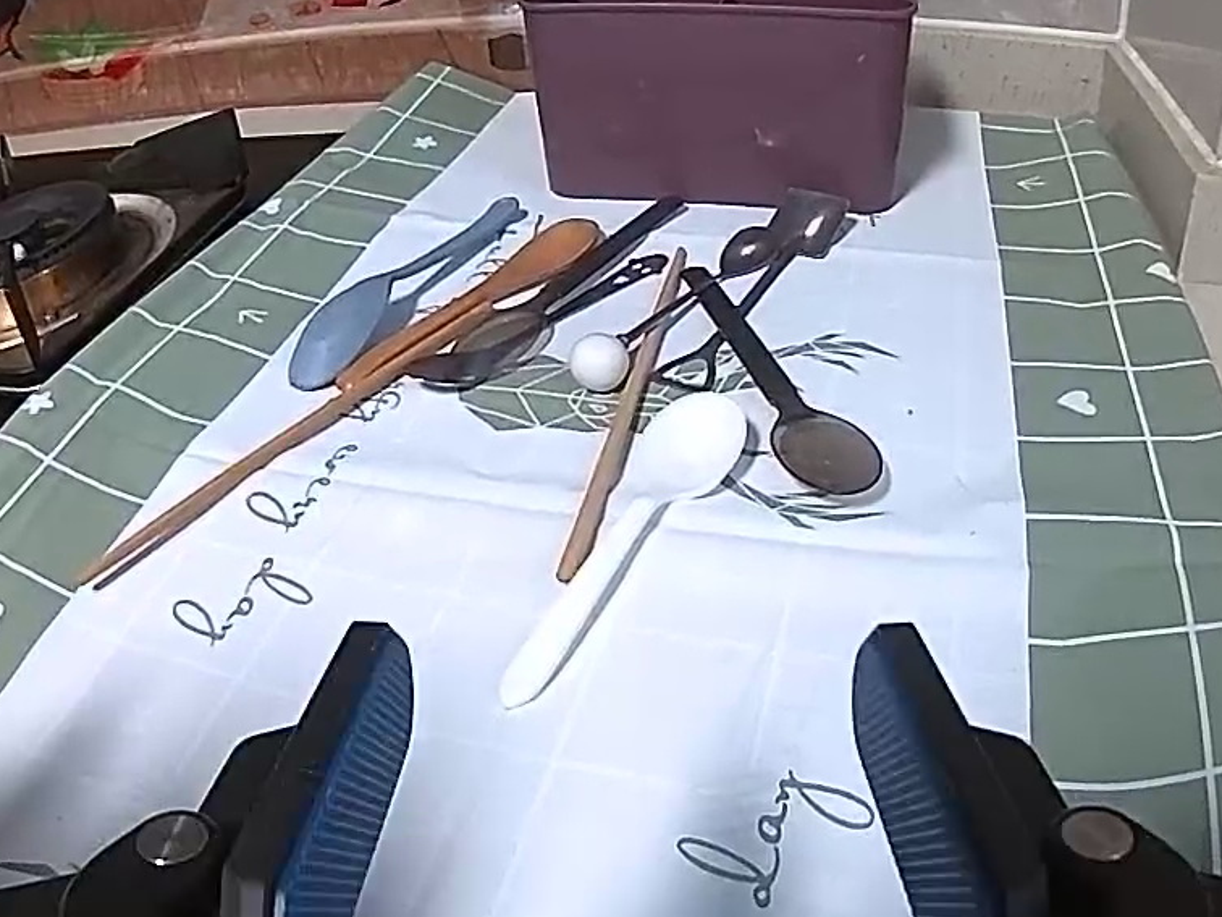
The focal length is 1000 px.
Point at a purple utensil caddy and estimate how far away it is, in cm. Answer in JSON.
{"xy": [712, 84], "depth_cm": 45.4}
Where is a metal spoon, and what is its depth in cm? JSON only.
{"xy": [818, 448], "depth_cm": 32.8}
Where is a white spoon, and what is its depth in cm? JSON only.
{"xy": [694, 442], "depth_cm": 33.0}
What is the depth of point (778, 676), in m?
0.26
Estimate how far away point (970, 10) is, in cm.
56.3
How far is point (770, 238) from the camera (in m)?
0.44
